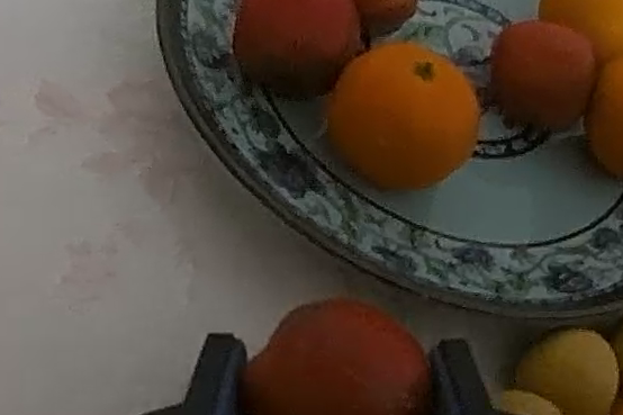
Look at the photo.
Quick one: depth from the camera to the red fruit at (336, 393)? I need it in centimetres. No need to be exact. Roughly 10 centimetres.
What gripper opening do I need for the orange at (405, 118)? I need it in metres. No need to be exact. Just about 0.03 metres.
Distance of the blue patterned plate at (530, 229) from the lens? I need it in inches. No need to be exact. I'd say 7 inches.
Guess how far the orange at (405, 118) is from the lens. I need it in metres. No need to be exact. Close to 0.15 metres.
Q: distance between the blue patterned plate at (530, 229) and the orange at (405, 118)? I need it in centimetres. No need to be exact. Roughly 5 centimetres.
